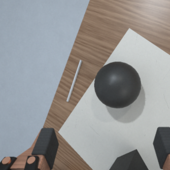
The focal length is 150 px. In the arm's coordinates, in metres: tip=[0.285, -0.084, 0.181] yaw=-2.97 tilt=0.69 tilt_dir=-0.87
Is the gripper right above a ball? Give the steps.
Ball: at (117, 85)
Spot straight below the gripper: (137, 107)
Gap right in the image ≈ -0.013 m
Gap up in the image ≈ 0.038 m
Image right, in the arm's axes = (cos(yaw), sin(yaw)) = (cos(-2.97), sin(-2.97)) = (-0.985, -0.171)
Image up, in the arm's axes = (-sin(yaw), cos(yaw)) = (0.171, -0.985)
Move = gap right × image right + gap up × image up = -0.013 × (-0.985, -0.171) + 0.038 × (0.171, -0.985) = (0.019, -0.035) m
New position = tip + move = (0.285, -0.084) + (0.019, -0.035) = (0.304, -0.119) m
Distance to move = √(0.019² + (-0.035)²) = 0.040 m
Lined up (within 0.02 m)? 0.040 ≥ 0.02, so no
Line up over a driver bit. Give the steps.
Driver bit: at (74, 80)
Spot straight below the gripper: (137, 107)
Gap right in the image ≈ -0.115 m
Gap up in the image ≈ 0.044 m
Image right, in the arm's axes = (cos(yaw), sin(yaw)) = (cos(-2.97), sin(-2.97)) = (-0.985, -0.171)
Image up, in the arm's axes = (-sin(yaw), cos(yaw)) = (0.171, -0.985)
Move = gap right × image right + gap up × image up = -0.115 × (-0.985, -0.171) + 0.044 × (0.171, -0.985) = (0.121, -0.024) m
New position = tip + move = (0.285, -0.084) + (0.121, -0.024) = (0.406, -0.108) m
Distance to move = √(0.121² + (-0.024)²) = 0.123 m
Lined up to begin with (within 0.02 m)? 0.123 ≥ 0.02, so no
